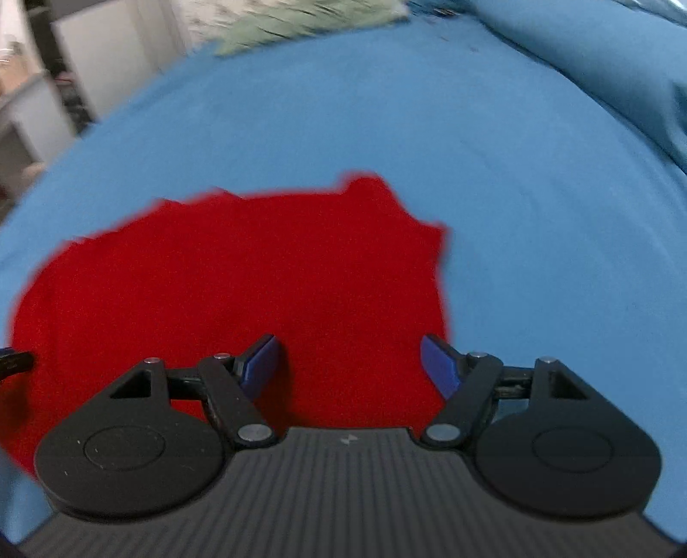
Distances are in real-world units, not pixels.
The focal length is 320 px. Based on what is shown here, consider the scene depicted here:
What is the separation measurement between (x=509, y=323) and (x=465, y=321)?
28 mm

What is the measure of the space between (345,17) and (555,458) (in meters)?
1.102

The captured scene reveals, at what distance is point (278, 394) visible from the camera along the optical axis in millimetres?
144

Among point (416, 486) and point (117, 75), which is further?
point (117, 75)

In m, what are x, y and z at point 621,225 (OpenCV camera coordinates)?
(0.236, -0.042, 0.199)

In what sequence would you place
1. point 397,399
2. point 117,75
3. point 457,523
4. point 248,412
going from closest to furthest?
1. point 457,523
2. point 248,412
3. point 397,399
4. point 117,75

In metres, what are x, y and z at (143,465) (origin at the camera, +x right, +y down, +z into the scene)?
(-0.038, 0.036, 0.042)

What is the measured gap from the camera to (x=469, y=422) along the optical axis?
0.061 meters

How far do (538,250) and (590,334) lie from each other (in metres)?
0.075

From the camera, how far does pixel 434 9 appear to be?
2.582 feet

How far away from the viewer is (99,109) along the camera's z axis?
801mm

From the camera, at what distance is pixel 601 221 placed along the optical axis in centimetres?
20.8

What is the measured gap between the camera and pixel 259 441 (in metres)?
0.057

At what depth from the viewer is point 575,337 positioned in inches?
6.13

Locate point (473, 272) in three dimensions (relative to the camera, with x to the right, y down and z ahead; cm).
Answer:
(8.3, -0.1, 20.1)

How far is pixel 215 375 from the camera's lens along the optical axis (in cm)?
8.3

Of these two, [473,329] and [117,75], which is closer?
[473,329]

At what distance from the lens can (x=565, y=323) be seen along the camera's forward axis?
0.163 m

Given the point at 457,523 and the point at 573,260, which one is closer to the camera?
the point at 457,523

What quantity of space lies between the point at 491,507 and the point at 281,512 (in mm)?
34

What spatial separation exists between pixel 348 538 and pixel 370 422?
0.100 meters

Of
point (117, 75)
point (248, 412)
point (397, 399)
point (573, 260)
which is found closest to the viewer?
point (248, 412)

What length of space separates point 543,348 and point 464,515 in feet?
0.500
